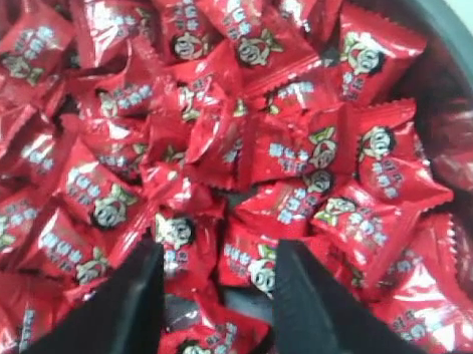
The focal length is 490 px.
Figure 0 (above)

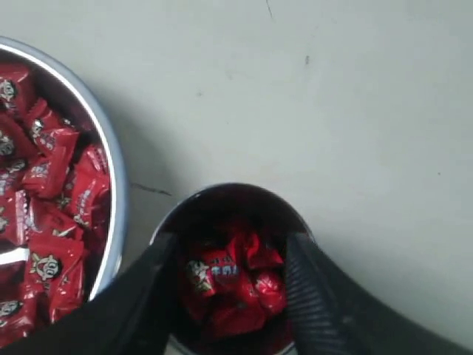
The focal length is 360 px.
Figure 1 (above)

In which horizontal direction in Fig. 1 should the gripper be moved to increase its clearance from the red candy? Right.
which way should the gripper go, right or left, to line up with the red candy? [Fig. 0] Right.
